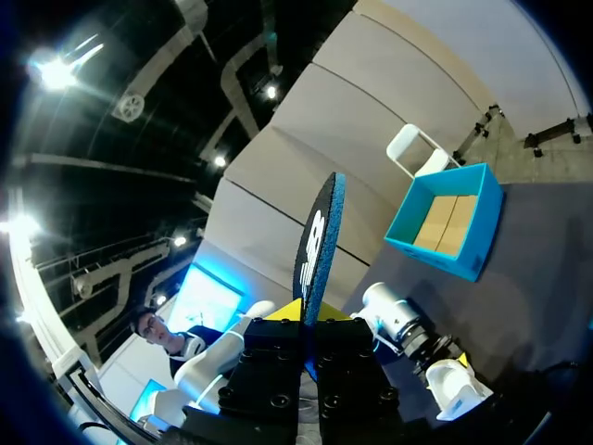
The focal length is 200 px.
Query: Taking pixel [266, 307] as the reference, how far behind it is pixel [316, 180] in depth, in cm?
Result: 106 cm farther.
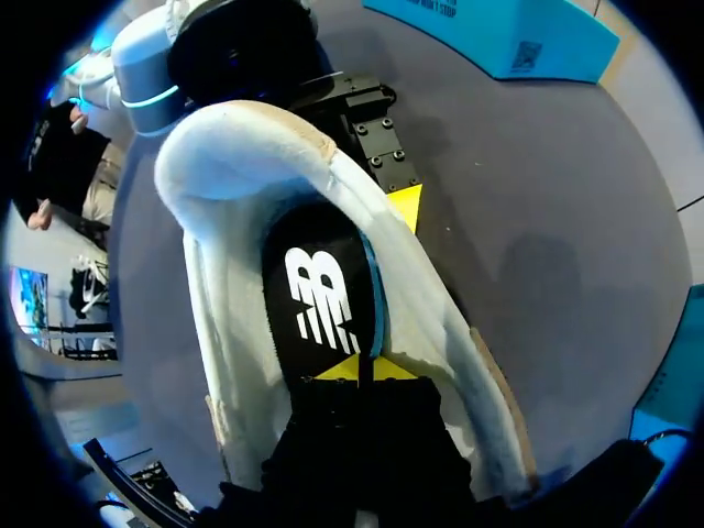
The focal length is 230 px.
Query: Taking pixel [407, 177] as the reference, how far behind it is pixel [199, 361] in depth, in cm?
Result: 5 cm farther.
